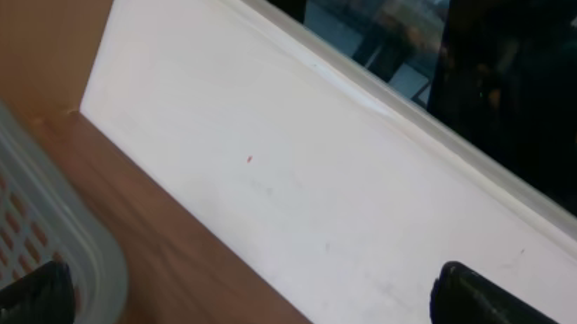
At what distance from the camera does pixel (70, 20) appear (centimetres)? 69
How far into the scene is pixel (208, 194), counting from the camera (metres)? 0.79
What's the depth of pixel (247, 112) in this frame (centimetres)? 70
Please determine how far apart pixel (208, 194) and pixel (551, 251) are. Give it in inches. 20
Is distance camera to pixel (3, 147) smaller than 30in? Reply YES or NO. YES
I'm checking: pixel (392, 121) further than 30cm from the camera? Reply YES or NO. YES
